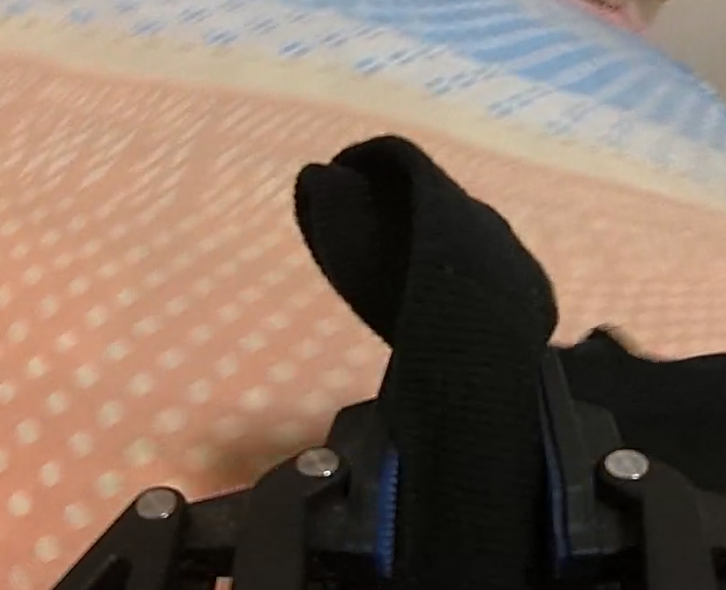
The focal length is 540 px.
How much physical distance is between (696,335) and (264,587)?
359 mm

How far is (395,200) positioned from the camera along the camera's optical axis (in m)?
0.135

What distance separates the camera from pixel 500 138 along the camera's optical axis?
1.498 feet

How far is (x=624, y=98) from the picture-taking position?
701 millimetres

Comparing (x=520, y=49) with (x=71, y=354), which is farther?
(x=520, y=49)

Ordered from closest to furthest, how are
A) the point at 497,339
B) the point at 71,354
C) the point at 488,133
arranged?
the point at 497,339, the point at 71,354, the point at 488,133

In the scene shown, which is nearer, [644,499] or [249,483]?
[644,499]

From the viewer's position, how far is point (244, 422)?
0.212 metres

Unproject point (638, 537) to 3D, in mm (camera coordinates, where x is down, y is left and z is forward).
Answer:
(37, -37, 65)

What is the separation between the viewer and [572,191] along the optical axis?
43.1 cm

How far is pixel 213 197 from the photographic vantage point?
296 millimetres

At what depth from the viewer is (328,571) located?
77 mm

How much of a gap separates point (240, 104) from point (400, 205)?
0.280 metres

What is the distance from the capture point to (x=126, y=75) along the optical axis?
0.353 meters

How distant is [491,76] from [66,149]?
46.7cm

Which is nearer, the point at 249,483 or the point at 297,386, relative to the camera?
the point at 249,483

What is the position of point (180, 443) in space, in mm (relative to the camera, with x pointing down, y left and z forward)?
(58, 72, 196)

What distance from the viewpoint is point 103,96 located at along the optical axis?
12.90 inches

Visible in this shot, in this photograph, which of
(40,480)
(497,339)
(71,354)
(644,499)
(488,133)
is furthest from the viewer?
(488,133)

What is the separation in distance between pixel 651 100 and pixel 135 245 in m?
0.831

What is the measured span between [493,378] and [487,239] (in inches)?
1.22

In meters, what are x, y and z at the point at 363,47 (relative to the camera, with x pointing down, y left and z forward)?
(-0.249, 0.006, 0.509)

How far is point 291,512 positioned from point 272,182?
0.270m
